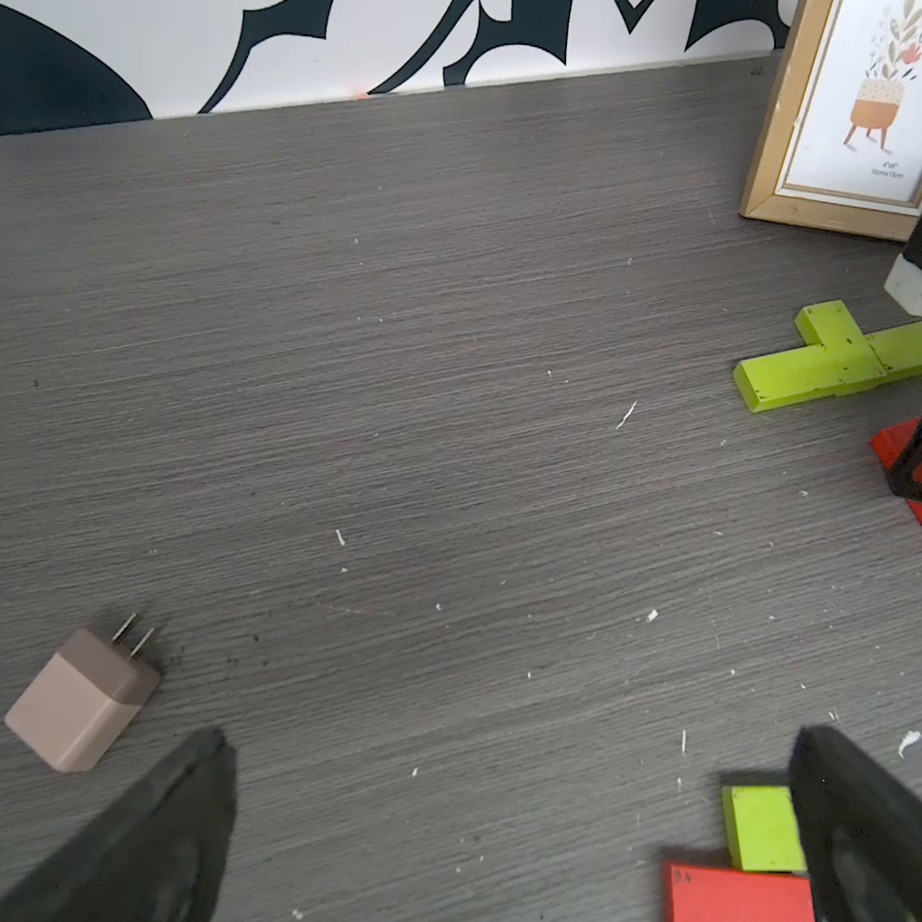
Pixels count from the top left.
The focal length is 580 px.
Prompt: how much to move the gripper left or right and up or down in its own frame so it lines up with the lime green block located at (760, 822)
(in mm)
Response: 115 mm right, then 171 mm down

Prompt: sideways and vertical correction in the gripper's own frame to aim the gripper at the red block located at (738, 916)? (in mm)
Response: 99 mm right, then 189 mm down

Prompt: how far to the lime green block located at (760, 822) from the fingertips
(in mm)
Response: about 227 mm

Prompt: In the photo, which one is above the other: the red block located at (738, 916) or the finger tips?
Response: the finger tips

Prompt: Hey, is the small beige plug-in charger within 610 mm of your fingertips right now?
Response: yep

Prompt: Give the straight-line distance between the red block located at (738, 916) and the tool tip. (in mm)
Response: about 225 mm

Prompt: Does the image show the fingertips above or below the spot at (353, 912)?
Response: above

